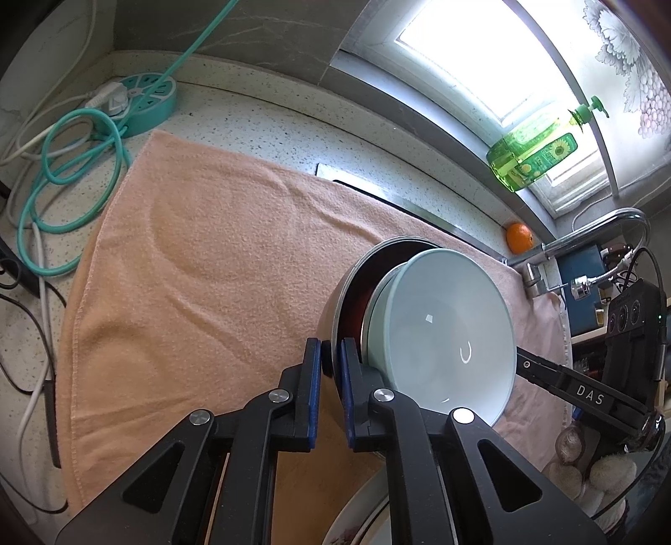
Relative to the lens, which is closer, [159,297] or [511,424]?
[159,297]

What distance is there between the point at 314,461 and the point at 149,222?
0.684 feet

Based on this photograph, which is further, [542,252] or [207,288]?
[542,252]

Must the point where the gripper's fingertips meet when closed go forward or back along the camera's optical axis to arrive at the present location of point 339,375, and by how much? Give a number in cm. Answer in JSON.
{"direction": "back", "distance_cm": 2.3}

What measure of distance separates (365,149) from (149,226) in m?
0.314

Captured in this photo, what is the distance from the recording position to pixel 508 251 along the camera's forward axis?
0.475 meters

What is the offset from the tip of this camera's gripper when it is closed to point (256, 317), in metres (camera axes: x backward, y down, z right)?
(-0.038, -0.008, -0.050)

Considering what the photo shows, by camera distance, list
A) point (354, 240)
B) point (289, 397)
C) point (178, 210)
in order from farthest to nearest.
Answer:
point (354, 240) > point (178, 210) > point (289, 397)

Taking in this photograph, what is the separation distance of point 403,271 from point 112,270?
7.14 inches

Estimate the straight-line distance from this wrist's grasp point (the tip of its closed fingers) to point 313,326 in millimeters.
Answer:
54

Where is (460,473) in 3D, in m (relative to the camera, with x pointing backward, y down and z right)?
(-0.045, 0.050, 0.033)

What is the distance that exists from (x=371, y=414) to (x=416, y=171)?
1.372 ft

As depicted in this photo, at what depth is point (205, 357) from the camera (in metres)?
0.144

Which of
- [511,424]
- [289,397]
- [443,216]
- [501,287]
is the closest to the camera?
[289,397]

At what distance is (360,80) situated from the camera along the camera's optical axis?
277 millimetres

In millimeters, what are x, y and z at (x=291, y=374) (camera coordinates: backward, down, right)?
(-93, 36, -15)

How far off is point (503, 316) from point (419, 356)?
0.243 ft

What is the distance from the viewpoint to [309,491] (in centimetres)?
13.9

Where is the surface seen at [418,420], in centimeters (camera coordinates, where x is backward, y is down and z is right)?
(-6.3, 4.1, 2.5)

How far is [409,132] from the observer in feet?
1.128

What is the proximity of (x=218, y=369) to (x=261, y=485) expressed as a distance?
11.7 cm

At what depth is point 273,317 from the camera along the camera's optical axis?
174mm

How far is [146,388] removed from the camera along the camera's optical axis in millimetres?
119

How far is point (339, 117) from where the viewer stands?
0.324 metres

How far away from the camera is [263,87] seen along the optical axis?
0.910 feet

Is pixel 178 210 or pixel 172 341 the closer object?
pixel 172 341

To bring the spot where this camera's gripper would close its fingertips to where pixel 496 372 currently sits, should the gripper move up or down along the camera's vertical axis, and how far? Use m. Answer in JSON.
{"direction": "down", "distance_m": 0.026}
